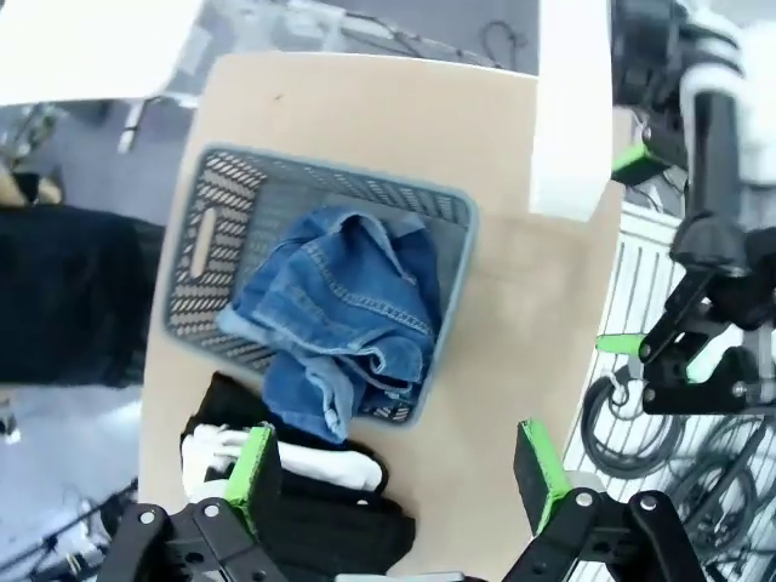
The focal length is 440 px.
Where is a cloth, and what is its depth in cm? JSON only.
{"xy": [343, 297], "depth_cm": 42.8}
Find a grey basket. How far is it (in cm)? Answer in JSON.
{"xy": [249, 194], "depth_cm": 53.4}
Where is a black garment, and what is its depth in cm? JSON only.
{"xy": [76, 284], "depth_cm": 56.6}
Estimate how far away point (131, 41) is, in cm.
64.4
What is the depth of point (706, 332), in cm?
14.7
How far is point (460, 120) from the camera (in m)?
0.493
